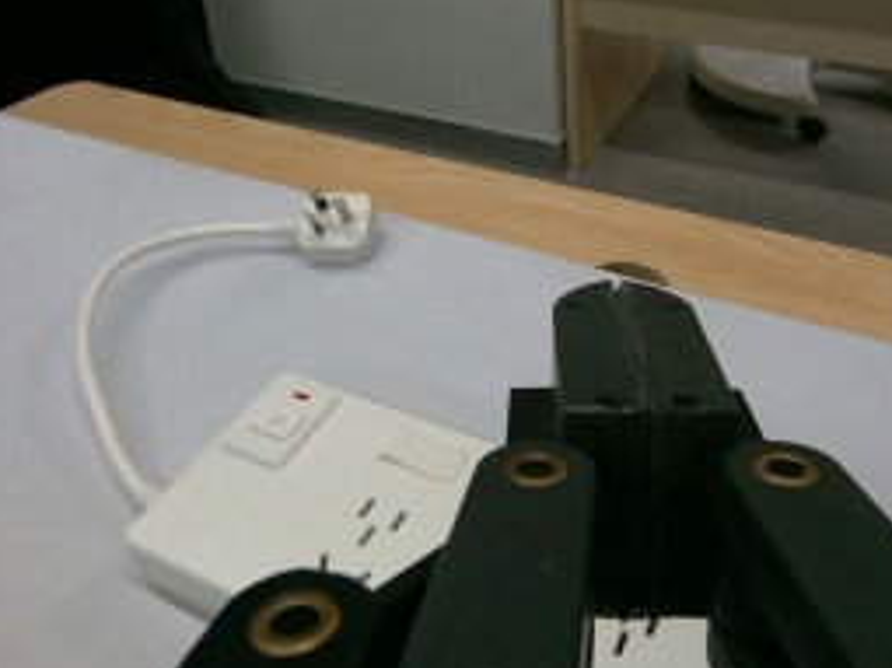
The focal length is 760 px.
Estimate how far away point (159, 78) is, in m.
1.48
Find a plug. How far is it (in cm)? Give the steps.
Location: (337, 229)
Opposite edges: (299, 227), (376, 227)
Span in the image = 376 - 299 = 77 px
Physical span ≈ 4.1 cm
Distance = focal length * physical span / span in the image = 760 * 4.1 / 77 = 40.5 cm
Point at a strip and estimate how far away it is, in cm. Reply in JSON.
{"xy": [320, 491], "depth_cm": 25.8}
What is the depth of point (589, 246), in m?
0.44
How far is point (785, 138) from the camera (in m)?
1.76
